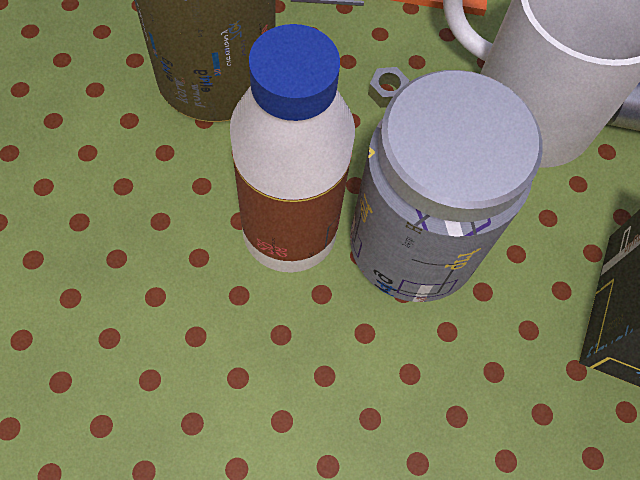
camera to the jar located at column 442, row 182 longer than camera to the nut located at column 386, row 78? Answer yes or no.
No
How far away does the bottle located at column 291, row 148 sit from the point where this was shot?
239 mm
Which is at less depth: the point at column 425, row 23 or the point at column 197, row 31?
The point at column 197, row 31
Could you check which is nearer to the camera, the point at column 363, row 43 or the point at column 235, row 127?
The point at column 235, row 127
